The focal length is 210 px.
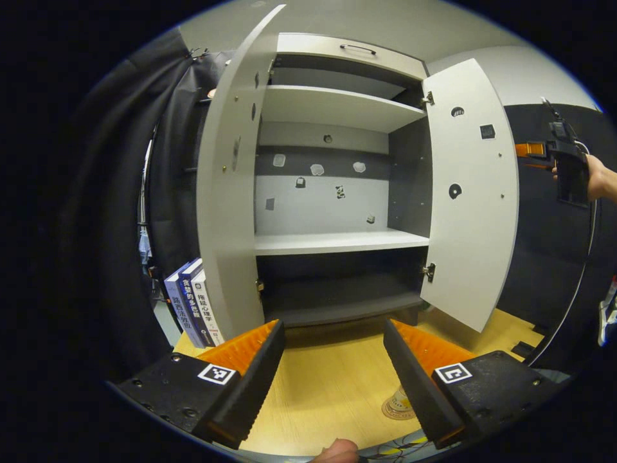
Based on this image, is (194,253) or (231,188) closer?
(231,188)

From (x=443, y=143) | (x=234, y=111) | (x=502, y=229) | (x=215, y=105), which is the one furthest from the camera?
(x=443, y=143)

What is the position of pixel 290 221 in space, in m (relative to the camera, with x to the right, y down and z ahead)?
(-0.060, -0.038, 0.685)

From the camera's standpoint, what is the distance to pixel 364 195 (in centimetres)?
70.9

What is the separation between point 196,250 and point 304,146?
569 mm

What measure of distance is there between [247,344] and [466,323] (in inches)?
19.05

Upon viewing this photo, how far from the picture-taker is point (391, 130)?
64.1cm

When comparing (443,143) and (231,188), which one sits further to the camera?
(443,143)

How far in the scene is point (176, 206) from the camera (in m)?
0.630

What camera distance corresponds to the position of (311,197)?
2.237ft

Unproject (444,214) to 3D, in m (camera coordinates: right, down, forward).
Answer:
(0.335, -0.050, 0.428)

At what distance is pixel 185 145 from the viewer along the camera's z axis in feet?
1.976

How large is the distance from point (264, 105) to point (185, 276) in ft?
1.817

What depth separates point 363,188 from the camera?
0.705 metres

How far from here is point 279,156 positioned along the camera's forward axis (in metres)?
0.643

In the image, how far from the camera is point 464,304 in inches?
13.64

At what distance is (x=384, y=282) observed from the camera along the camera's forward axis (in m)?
0.638

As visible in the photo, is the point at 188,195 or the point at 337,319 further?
the point at 188,195

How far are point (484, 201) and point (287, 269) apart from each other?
613 mm

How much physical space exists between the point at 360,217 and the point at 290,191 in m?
0.268

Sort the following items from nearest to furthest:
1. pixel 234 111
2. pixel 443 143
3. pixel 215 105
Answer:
pixel 215 105, pixel 234 111, pixel 443 143

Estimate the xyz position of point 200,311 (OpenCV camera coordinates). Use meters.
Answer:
(-0.281, 0.223, 0.432)

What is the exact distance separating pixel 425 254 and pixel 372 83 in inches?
26.50
